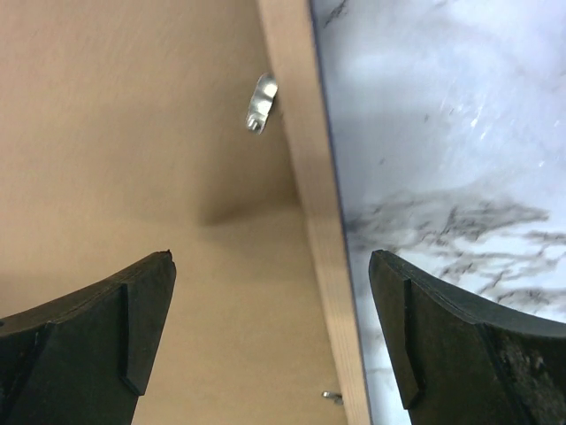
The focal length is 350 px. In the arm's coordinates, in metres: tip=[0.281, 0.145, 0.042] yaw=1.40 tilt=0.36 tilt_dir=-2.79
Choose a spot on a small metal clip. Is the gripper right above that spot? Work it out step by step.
Small metal clip: at (266, 88)
Where the gripper would land: (281, 228)
Error right in the image ≈ -0.004 m
Error up in the image ≈ 0.066 m
Image right, in the arm's axes = (cos(yaw), sin(yaw)) = (cos(1.40), sin(1.40)) = (0.170, 0.985)
Image up, in the arm's axes = (-sin(yaw), cos(yaw)) = (-0.985, 0.170)
Move = error right × image right + error up × image up = -0.004 × (0.170, 0.985) + 0.066 × (-0.985, 0.170) = (-0.066, 0.007) m
Target = tip + move = (0.281, 0.145) + (-0.066, 0.007) = (0.215, 0.152) m
Length of the move = √((-0.066)² + 0.007²) = 0.066 m
Lined up (within 0.02 m)? 0.066 ≥ 0.02, so no
